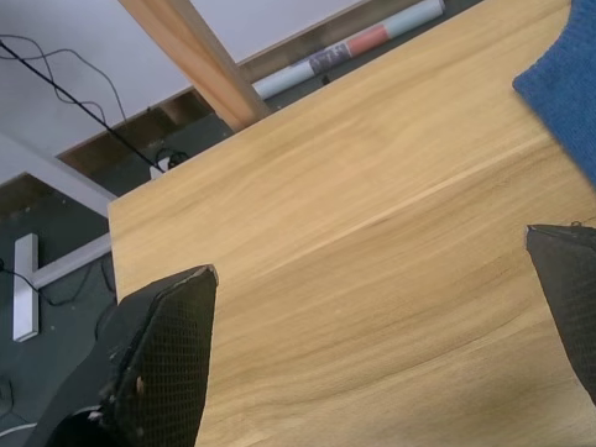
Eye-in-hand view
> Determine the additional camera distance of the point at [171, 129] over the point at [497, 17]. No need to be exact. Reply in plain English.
The point at [171, 129] is farther by 101 centimeters.
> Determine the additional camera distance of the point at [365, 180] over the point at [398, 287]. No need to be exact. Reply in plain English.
The point at [365, 180] is farther by 4 centimeters.
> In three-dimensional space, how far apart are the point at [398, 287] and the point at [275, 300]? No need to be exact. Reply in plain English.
roughly 7 centimeters
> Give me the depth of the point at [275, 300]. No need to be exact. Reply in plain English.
Somewhere near 27 centimeters.
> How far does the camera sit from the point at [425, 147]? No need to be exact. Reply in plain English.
It's 27 centimeters away.
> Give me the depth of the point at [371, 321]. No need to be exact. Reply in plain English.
About 24 centimeters.
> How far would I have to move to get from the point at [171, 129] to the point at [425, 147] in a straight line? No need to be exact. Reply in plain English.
The distance is about 112 centimeters.
